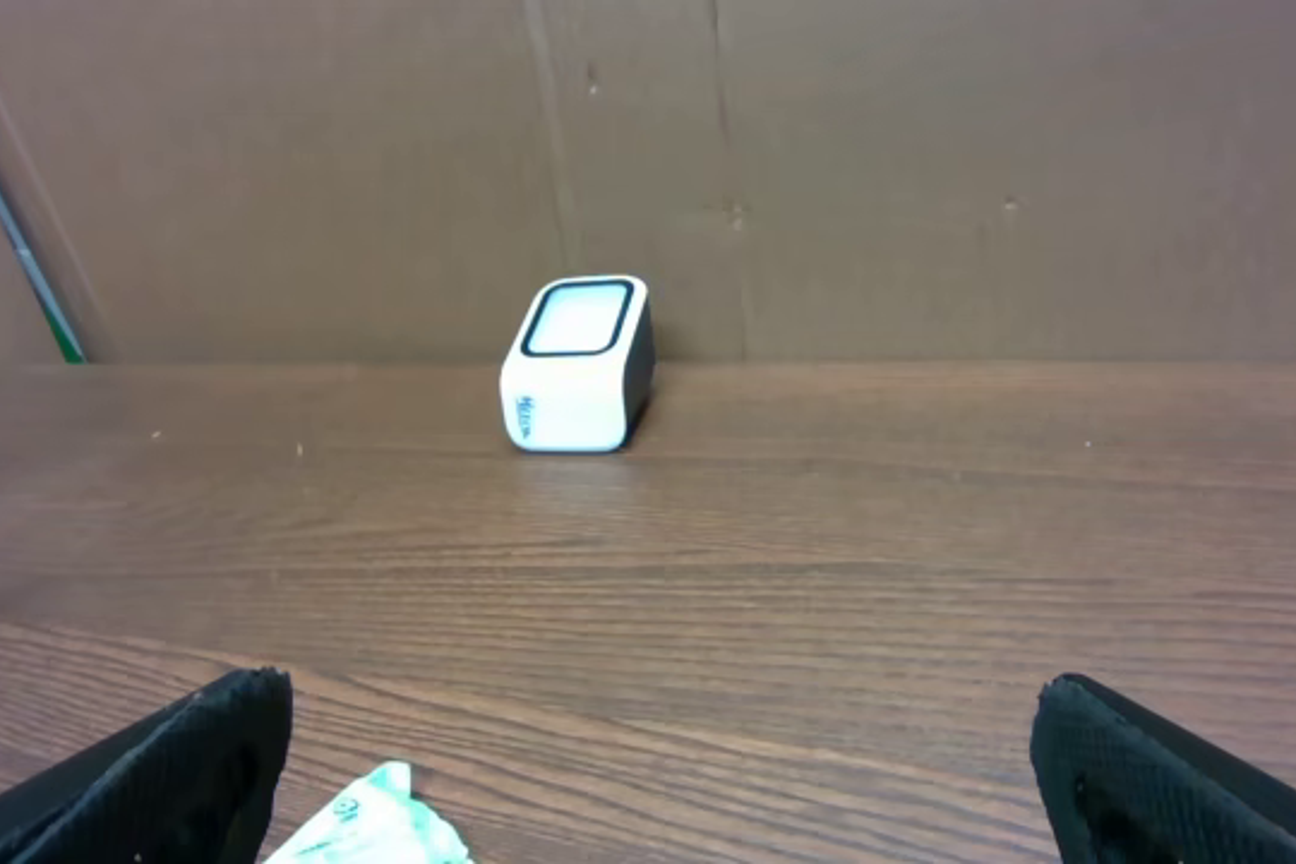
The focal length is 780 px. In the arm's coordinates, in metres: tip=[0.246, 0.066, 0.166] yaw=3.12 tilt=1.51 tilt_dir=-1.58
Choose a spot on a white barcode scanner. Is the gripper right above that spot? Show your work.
White barcode scanner: at (577, 375)
Spot straight below the gripper: below the picture
Offset right in the picture ≈ -0.075 m
Offset up in the picture ≈ 0.406 m
Picture right, in the arm's axes = (cos(yaw), sin(yaw)) = (cos(3.12), sin(3.12)) = (-1.000, 0.022)
Picture up, in the arm's axes = (-sin(yaw), cos(yaw)) = (-0.022, -1.000)
Move = offset right × picture right + offset up × picture up = -0.075 × (-1.000, 0.022) + 0.406 × (-0.022, -1.000) = (0.066, -0.408) m
Goal = tip + move = (0.246, 0.066) + (0.066, -0.408) = (0.312, -0.342) m
Distance to move = √(0.066² + (-0.408)²) = 0.413 m
Lined up (within 0.02 m)? 0.413 ≥ 0.02, so no
